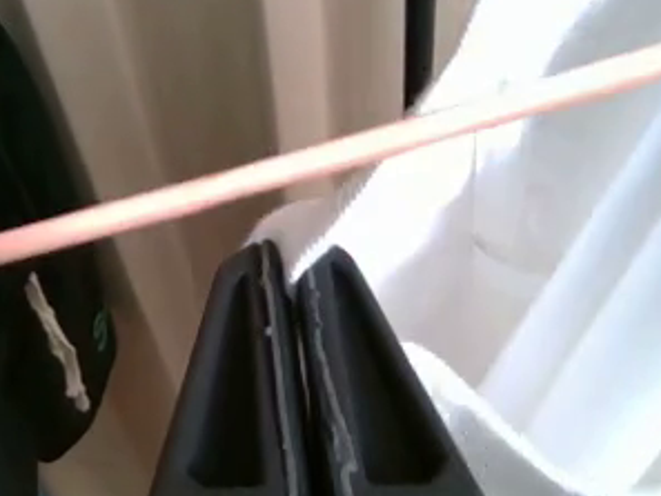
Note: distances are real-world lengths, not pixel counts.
Q1. Length of the straight line joining the spot at pixel <288, 32> and the spot at pixel <12, 10>?
A1. 26.7 cm

Q2. Length of the straight line joining the spot at pixel <388, 61> and the spot at pixel <245, 5>?
A2. 17.4 cm

Q3. Length of the straight line joining the spot at pixel <346, 38> and the spot at pixel <81, 134>?
A3. 28.7 cm

Q4. How far is the spot at pixel <245, 5> from where the picture was taken?
A4. 68.0 cm

